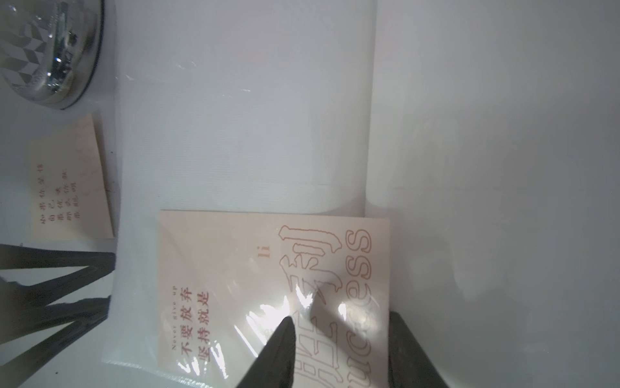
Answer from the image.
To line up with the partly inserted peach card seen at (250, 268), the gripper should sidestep left.
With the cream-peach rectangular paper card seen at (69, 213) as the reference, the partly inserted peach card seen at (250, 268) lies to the right in the picture.
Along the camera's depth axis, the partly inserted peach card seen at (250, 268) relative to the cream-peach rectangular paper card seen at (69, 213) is closer.
